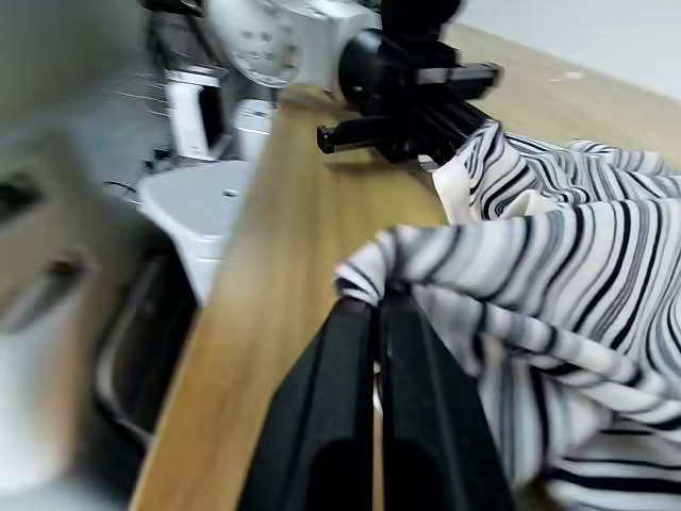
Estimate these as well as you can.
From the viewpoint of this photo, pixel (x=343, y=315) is 0.08 m away.
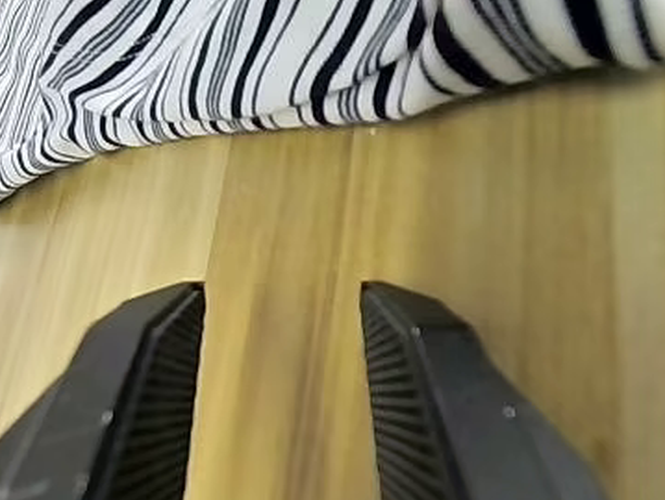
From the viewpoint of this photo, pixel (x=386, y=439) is 0.08 m away.
